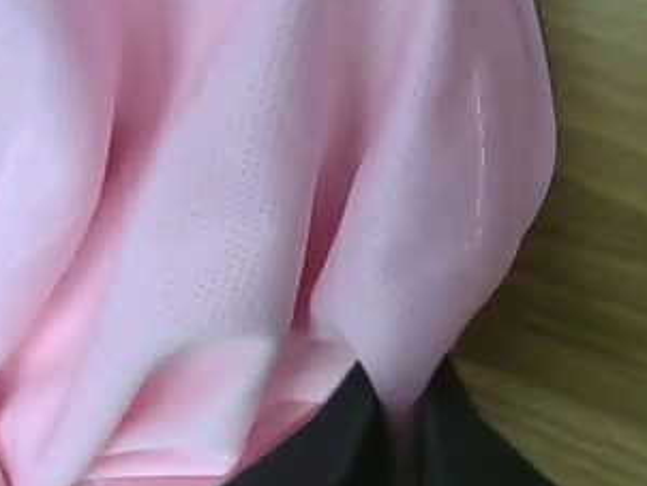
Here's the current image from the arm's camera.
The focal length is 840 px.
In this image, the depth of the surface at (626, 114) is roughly 12.0 centimetres.
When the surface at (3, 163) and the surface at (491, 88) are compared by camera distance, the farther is the surface at (3, 163).
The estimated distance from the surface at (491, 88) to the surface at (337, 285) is 3.6 centimetres.
